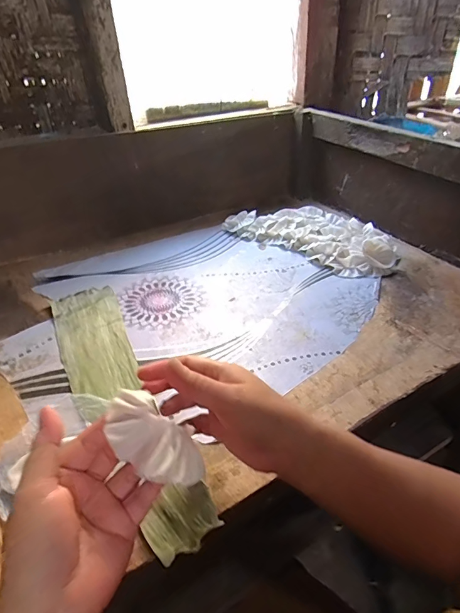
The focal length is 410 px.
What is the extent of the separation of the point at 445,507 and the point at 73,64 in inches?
33.99

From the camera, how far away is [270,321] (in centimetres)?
55.4

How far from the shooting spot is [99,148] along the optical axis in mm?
688

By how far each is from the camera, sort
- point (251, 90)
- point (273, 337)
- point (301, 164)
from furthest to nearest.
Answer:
point (251, 90), point (301, 164), point (273, 337)

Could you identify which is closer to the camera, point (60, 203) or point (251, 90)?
point (60, 203)

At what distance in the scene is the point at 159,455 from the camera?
26.0cm

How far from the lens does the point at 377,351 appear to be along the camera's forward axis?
19.48 inches

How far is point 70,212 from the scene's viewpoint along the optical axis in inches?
28.33

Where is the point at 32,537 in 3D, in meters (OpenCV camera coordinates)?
(-0.105, 0.123, 0.226)

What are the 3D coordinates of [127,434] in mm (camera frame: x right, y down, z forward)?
(-65, 81, 266)

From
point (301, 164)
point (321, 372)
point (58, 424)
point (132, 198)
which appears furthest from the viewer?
point (301, 164)

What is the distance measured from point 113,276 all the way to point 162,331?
0.166 meters

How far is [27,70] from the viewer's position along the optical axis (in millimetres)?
727

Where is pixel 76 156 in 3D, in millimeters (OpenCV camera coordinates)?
(-255, -249, 683)

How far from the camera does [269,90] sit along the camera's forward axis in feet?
3.575

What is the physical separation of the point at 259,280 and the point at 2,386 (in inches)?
14.51

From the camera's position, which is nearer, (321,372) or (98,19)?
(321,372)

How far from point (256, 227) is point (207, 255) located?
116 mm

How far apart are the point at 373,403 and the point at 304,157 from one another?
1.955ft

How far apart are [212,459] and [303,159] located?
0.679 m

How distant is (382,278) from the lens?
62.6 centimetres

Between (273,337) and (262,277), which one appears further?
(262,277)

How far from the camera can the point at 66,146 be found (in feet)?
2.198
